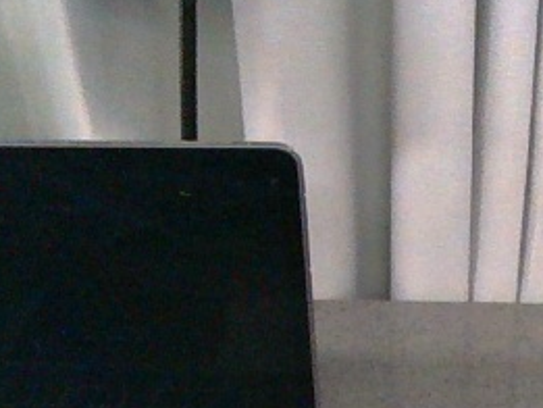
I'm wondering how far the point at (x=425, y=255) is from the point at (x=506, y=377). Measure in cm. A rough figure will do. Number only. 12
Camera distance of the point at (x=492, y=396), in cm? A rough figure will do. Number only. 51
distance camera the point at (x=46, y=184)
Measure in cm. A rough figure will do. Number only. 34
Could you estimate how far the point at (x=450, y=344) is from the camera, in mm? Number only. 563
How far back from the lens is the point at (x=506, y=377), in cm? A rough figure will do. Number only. 52
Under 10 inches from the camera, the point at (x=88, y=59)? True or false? False
